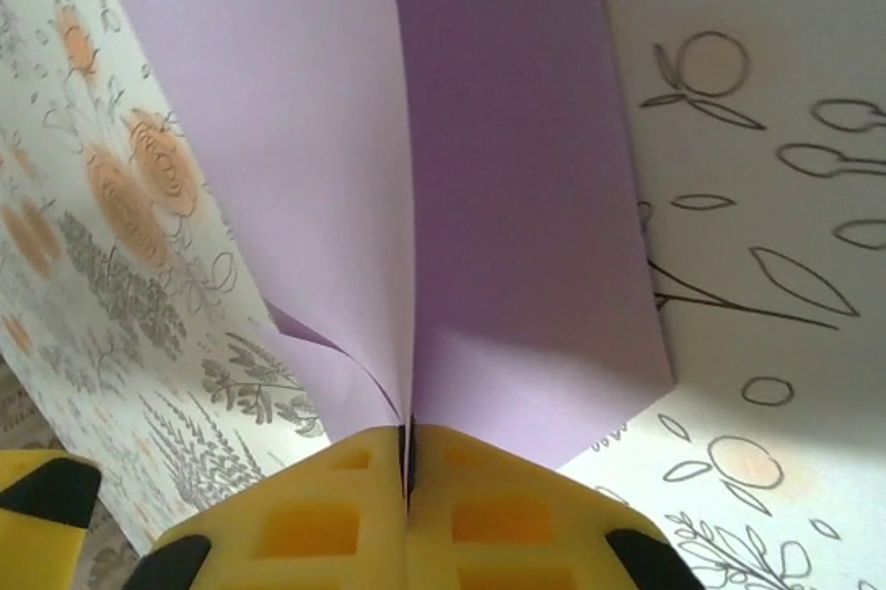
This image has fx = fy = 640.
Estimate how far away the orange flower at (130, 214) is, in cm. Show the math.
True span ≈ 4.2 cm
Opposite edges: (87, 146), (163, 266)
Apparent span = √((163 - 87)² + (266 - 146)²) = 142 px
Depth = focal length · true span / apparent span = 640 · 4.2 / 142 = 18.9 cm
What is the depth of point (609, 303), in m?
0.085
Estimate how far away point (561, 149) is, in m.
0.079
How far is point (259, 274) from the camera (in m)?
0.153
